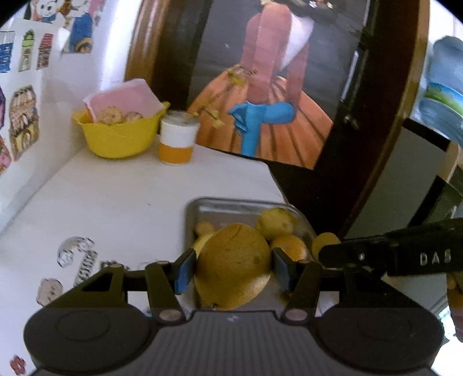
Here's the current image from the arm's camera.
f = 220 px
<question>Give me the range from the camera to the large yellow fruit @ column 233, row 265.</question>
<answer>The large yellow fruit @ column 233, row 265 sits 13.1 cm from the camera.</answer>
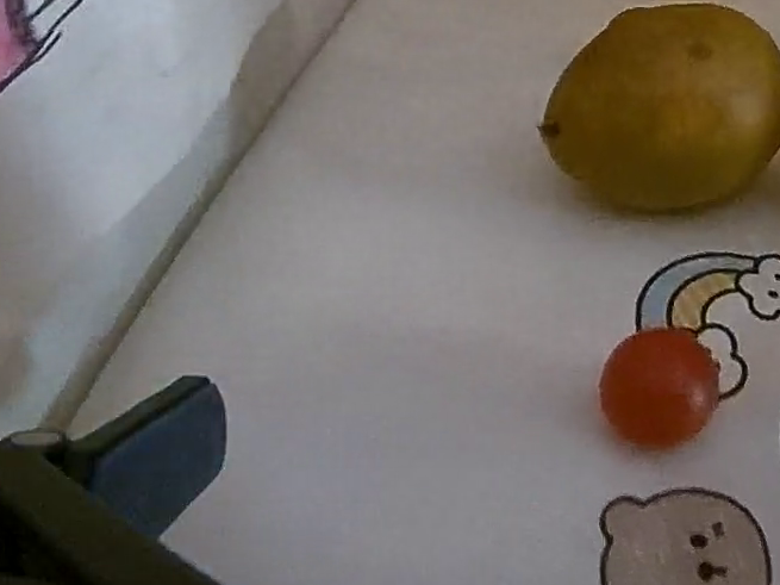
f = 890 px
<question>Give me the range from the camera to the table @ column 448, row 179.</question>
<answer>The table @ column 448, row 179 sits 25.0 cm from the camera.</answer>
